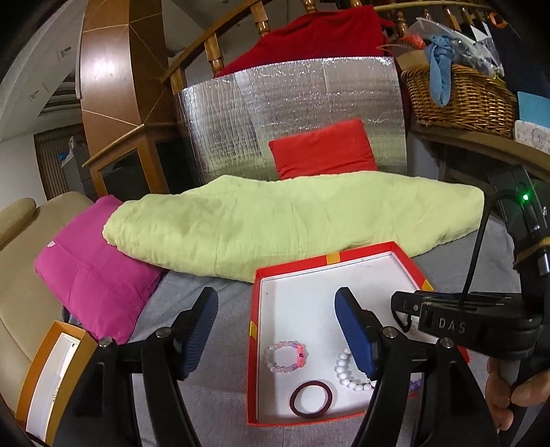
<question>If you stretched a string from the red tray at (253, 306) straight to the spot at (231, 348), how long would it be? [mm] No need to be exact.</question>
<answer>74</answer>
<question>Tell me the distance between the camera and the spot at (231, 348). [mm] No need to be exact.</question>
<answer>278</answer>
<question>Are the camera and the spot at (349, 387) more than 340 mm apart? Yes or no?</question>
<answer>no</answer>
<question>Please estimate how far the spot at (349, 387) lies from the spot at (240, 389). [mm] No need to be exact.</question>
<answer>136</answer>
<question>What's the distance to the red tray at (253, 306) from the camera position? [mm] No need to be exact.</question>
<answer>308</answer>
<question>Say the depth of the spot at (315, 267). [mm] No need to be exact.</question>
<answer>375</answer>
